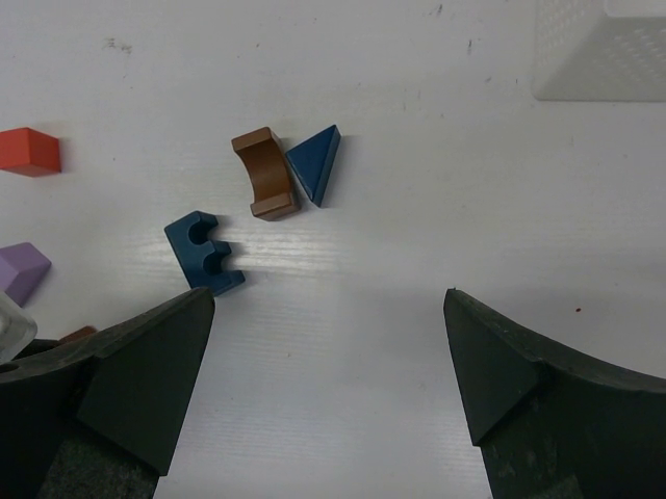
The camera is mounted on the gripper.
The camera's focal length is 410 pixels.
The left-right offset of the blue triangle with respect to the end effector is 11 mm left.
Measured sideways from the fingers, the position of the blue notched block at [204, 252] is 92 mm left.
Centering the tool tip on the red block at [29, 151] calls for a sideways translation of 235 mm left.
The brown arch is located 178 mm from the end effector's fingertips.
From where the picture was taken, the red block at [29, 151] is about 309 mm away.
